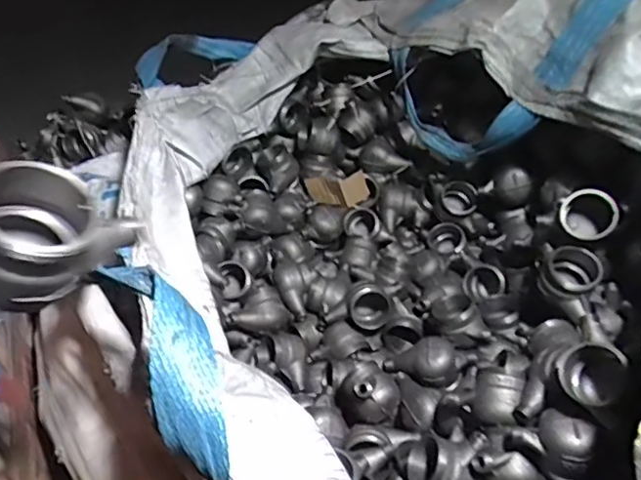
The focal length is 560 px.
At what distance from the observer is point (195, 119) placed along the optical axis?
114.2 centimetres

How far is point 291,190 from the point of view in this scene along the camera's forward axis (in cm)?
134.0

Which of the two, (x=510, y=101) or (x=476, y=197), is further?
(x=476, y=197)

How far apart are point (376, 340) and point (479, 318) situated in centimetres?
21.9

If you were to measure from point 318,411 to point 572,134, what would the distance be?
0.596 metres

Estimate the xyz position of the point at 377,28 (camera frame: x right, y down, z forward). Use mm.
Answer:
(122, -456, 1224)

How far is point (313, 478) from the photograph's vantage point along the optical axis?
0.584m

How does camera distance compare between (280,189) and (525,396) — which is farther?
(280,189)

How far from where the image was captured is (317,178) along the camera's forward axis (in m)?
1.312

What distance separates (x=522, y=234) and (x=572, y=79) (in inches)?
14.53

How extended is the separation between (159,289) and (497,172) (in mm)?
843

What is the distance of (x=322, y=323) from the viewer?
114.3cm

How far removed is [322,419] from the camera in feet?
2.983

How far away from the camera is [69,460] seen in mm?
759

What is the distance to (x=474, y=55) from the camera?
984mm

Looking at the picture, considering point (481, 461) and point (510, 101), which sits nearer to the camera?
point (481, 461)

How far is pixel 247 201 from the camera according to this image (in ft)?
3.915

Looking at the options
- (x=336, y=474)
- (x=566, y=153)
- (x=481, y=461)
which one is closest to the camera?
(x=336, y=474)

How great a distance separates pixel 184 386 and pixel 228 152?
771 millimetres

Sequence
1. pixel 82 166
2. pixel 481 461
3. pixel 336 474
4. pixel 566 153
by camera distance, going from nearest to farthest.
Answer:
pixel 336 474 → pixel 481 461 → pixel 566 153 → pixel 82 166

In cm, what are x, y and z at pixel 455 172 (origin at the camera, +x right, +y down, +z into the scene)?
(29.6, -14.9, 125.6)

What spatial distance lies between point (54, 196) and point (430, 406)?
0.752 m

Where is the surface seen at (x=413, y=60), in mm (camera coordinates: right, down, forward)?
(183, -355, 1122)
